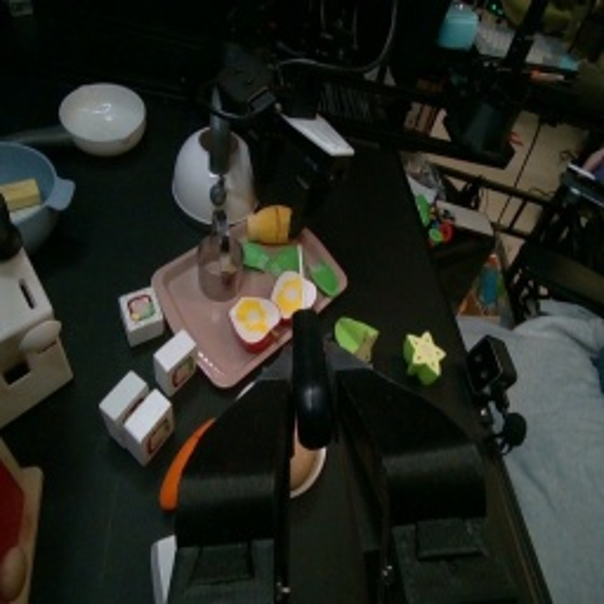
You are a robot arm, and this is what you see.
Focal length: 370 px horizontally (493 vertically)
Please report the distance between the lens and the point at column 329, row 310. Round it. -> Maybe 46 cm.
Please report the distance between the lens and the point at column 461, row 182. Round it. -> Maybe 105 cm.
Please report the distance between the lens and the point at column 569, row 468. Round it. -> Maybe 61 cm.
